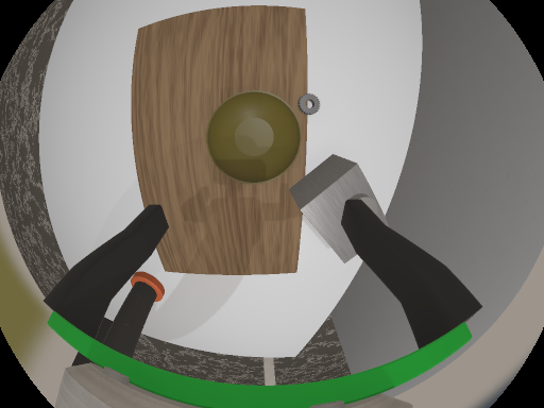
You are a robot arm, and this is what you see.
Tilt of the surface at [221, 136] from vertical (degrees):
57
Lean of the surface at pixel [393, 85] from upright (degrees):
90
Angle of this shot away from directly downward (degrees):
23
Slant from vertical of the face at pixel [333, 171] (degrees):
0
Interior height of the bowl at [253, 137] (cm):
2.8
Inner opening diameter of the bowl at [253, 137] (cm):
12.1
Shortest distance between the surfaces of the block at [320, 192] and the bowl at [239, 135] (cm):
3.3
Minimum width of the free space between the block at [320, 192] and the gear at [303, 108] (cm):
7.0
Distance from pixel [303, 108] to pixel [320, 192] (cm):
12.3
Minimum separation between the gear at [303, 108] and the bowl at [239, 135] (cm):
2.1
